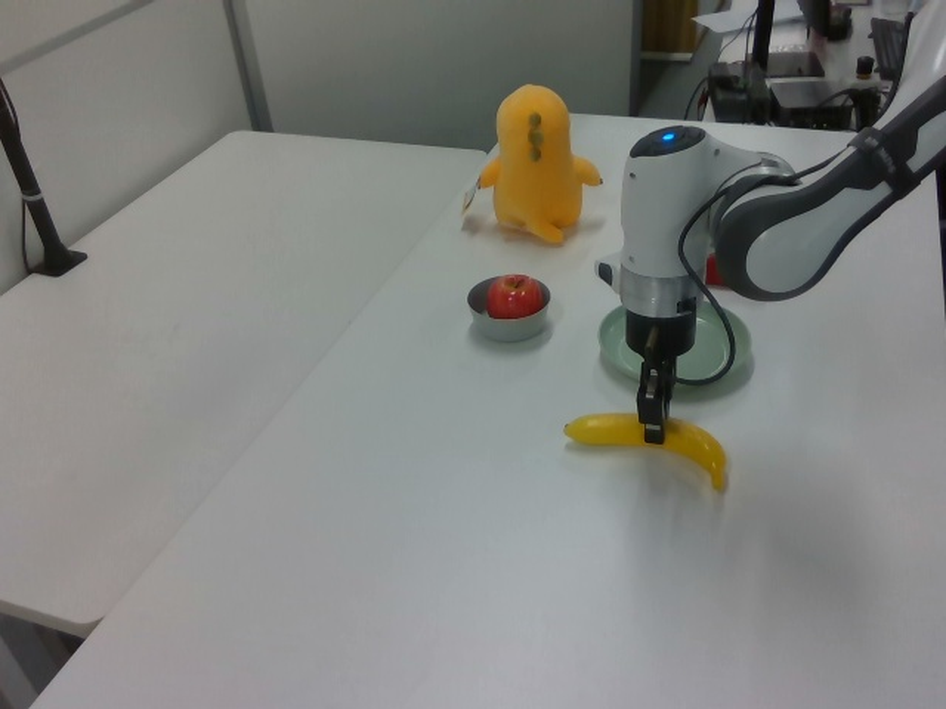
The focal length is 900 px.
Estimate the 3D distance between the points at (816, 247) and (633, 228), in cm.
17.8
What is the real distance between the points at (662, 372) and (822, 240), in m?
0.24
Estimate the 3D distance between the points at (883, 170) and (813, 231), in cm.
7.3
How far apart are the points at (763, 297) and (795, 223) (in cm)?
7.7
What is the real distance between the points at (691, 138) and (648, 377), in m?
0.26
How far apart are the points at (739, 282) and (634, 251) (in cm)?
12.5
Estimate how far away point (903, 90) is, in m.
0.76
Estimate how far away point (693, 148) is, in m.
0.84
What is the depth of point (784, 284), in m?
0.80
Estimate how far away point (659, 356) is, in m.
0.95
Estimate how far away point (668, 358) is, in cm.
95.6
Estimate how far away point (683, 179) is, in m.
0.84
